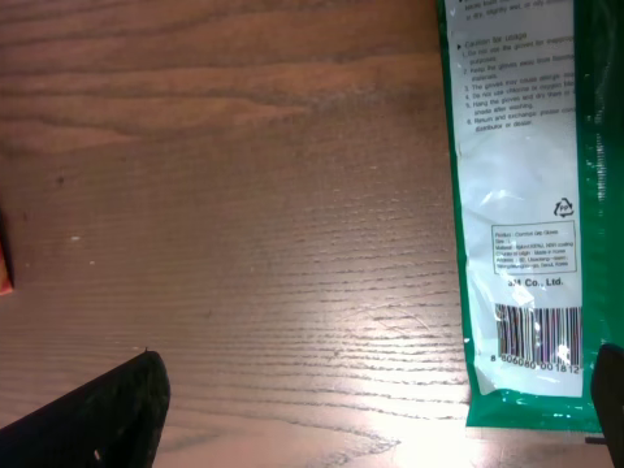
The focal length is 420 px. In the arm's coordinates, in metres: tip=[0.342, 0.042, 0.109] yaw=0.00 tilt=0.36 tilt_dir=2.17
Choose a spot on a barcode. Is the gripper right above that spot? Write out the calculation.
Barcode: pixel (538, 332)
Going straight down, the gripper lands at: (422, 270)
Gap right in the image ≈ 0.055 m
Gap up in the image ≈ -0.023 m
Image right, in the arm's axes = (cos(yaw), sin(yaw)) = (cos(0.00), sin(0.00)) = (1.000, 0.000)
Image up, in the arm's axes = (-sin(yaw), cos(yaw)) = (0.000, 1.000)
Move = gap right × image right + gap up × image up = 0.055 × (1.000, 0.000) + (-0.023) × (0.000, 1.000) = (0.055, -0.023) m
Goal = tip + move = (0.342, 0.042) + (0.055, -0.023) = (0.397, 0.019) m
Length of the move = √(0.055² + (-0.023)²) = 0.060 m
Lined up (within 0.02 m)? 0.060 ≥ 0.02, so no
